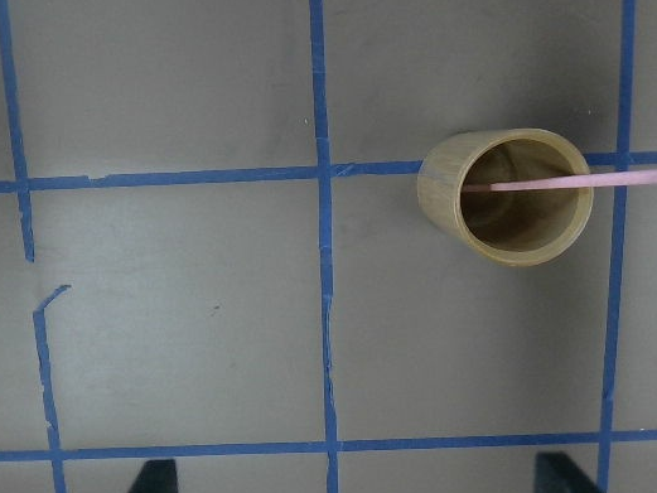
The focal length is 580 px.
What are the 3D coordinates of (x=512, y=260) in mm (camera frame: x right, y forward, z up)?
(112, 357, -8)

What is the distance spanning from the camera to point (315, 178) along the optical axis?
473 mm

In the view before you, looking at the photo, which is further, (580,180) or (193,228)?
(193,228)

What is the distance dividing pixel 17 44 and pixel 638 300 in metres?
0.55

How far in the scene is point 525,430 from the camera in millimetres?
514

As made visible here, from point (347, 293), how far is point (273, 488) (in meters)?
0.19

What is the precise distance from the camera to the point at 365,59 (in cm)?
45.8

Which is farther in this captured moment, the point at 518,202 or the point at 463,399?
the point at 463,399

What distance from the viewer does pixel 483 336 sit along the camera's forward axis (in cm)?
49.8

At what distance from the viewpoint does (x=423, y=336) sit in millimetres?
498

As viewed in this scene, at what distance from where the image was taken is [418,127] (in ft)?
1.53

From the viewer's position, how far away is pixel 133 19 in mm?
449

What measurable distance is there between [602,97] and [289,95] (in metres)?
0.25

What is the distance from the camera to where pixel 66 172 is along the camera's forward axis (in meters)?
0.47

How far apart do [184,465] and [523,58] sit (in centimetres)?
44.7

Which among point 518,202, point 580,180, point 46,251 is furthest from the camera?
point 46,251

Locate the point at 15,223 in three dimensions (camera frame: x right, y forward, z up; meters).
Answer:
(-0.259, 0.475, 0.019)

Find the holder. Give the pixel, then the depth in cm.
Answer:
(443, 192), 37.8 cm
